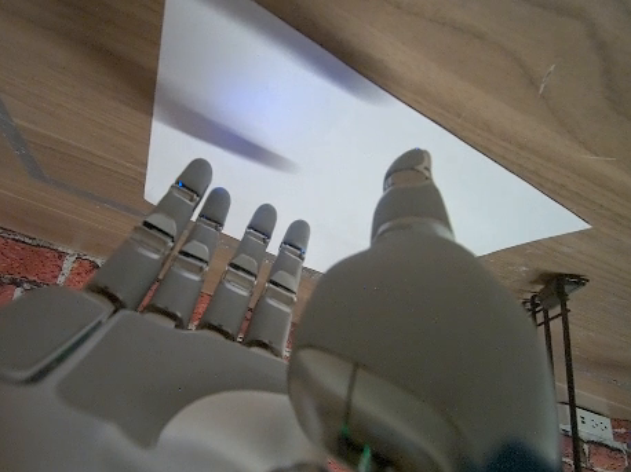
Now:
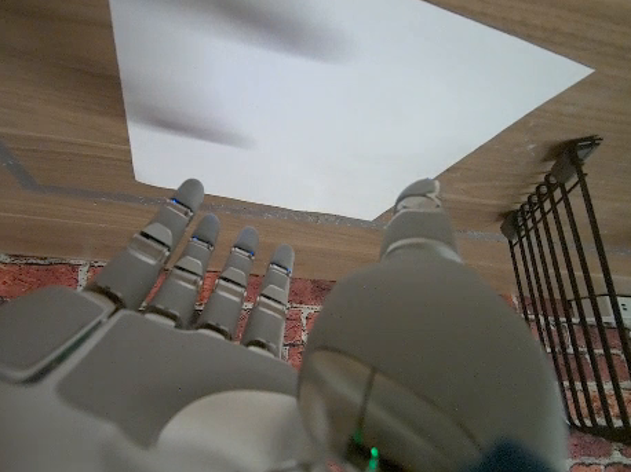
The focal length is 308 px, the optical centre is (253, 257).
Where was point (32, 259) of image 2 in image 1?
[20, 236]
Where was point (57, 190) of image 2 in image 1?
[63, 186]
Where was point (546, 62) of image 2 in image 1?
[550, 208]
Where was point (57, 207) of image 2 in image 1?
[59, 200]
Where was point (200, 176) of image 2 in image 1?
hidden
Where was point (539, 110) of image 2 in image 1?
[536, 243]
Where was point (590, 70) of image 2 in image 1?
[588, 225]
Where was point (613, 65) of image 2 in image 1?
[609, 226]
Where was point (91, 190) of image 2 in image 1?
[97, 195]
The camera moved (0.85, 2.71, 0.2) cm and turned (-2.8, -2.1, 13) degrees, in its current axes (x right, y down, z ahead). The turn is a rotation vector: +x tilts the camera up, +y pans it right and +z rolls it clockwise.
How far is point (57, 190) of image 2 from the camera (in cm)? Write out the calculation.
Same point in image 1: (63, 186)
Lens distortion: small
Without the rotation = (63, 186) rotated by (2.8, 2.1, -13) degrees = (64, 215)
Shift in y = 215 - 190 = 25 px
Pixels from centre = 215 - 257 = -42 px
Depth = (focal length · move down - pixels from centre · move ahead) / shift = (308 · 2.71 - (-42) · 0.2) / 25 = (834.68 - (-8.4)) / 25 = 843.08 / 25 = 33.7 cm
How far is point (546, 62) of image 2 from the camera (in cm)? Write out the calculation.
Same point in image 1: (550, 208)
Lens distortion: small, but non-square pixels can throw off triangulation
Estimated depth ≈ 18.4 cm
